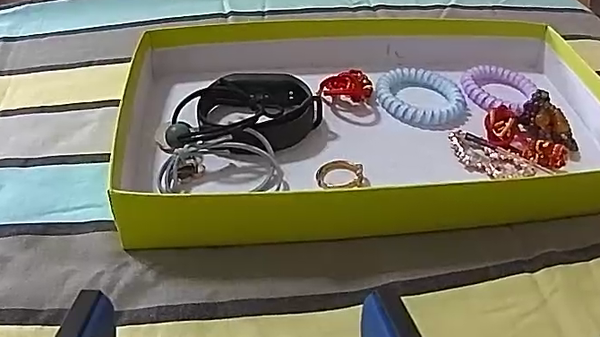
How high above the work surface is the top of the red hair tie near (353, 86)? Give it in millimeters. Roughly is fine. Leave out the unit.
20
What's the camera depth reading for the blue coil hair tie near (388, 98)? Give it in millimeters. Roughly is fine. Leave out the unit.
311
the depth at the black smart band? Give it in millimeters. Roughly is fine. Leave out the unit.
315
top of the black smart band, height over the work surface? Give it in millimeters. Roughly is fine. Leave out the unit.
23
